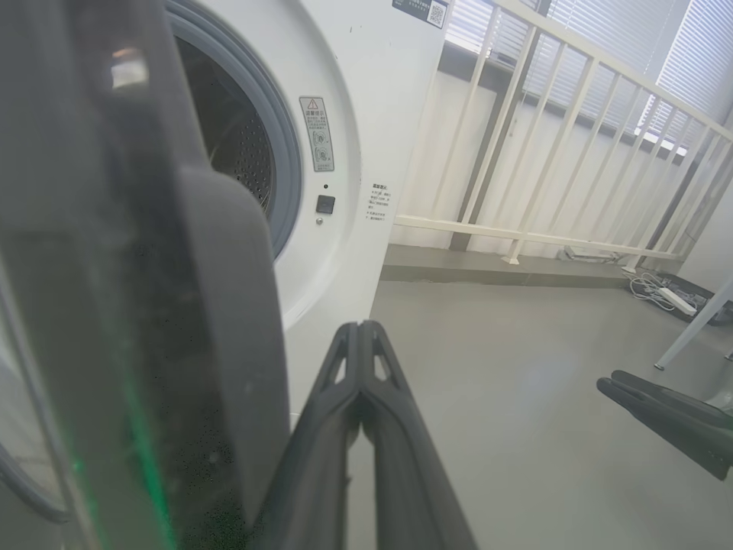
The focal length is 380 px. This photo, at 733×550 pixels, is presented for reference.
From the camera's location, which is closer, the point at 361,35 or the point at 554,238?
the point at 361,35

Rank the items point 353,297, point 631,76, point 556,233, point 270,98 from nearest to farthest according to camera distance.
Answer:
1. point 270,98
2. point 353,297
3. point 631,76
4. point 556,233

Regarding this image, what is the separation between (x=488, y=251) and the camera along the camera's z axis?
1821 millimetres

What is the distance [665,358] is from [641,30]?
1257 millimetres

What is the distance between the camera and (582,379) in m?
1.126

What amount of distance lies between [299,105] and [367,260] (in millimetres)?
211

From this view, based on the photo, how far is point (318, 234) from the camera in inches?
18.91

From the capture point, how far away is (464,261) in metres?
1.676

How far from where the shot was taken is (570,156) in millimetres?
1507

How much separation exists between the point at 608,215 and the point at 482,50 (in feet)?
3.344

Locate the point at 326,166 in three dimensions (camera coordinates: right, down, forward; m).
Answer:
(-0.048, -0.129, 0.446)

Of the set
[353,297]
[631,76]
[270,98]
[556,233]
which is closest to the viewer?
[270,98]

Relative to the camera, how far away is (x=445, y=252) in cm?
174.0

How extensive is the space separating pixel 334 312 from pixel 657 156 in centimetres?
185.0

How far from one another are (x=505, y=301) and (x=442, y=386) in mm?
729

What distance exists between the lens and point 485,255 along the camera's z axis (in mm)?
1797

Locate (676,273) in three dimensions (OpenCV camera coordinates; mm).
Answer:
(1727, -10, 2064)

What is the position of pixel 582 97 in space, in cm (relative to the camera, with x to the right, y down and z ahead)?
(78.6, -64.6, 133.4)

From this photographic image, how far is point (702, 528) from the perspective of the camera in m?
0.716

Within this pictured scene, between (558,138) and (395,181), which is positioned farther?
(558,138)

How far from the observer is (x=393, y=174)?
18.55 inches

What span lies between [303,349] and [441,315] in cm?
86.0

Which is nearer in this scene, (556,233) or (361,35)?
(361,35)
